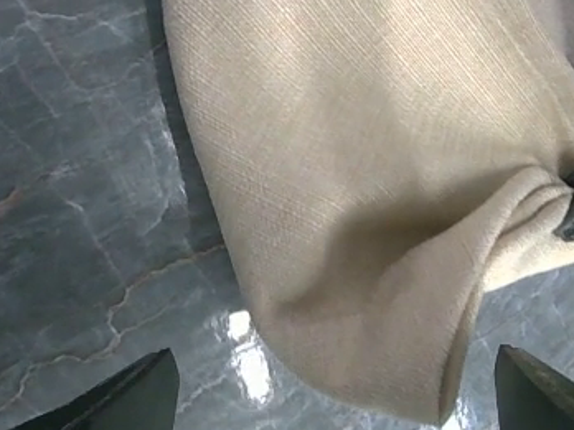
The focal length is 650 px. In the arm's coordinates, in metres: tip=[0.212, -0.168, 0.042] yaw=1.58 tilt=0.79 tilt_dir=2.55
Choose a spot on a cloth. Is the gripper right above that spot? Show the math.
Cloth: at (390, 106)
Where the gripper would land: (310, 350)
Gap right in the image ~ 0.032 m
Gap up in the image ~ 0.059 m
Image right, in the arm's axes = (cos(yaw), sin(yaw)) = (cos(1.58), sin(1.58)) = (-0.009, 1.000)
Image up, in the arm's axes = (-sin(yaw), cos(yaw)) = (-1.000, -0.009)
Move = gap right * image right + gap up * image up = 0.032 * (-0.009, 1.000) + 0.059 * (-1.000, -0.009) = (-0.059, 0.031) m
Target = tip + move = (0.212, -0.168) + (-0.059, 0.031) = (0.153, -0.137) m
Length of the move = sqrt((-0.059)**2 + 0.031**2) = 0.067 m
Lined up (within 0.02 m)? 0.067 >= 0.02, so no
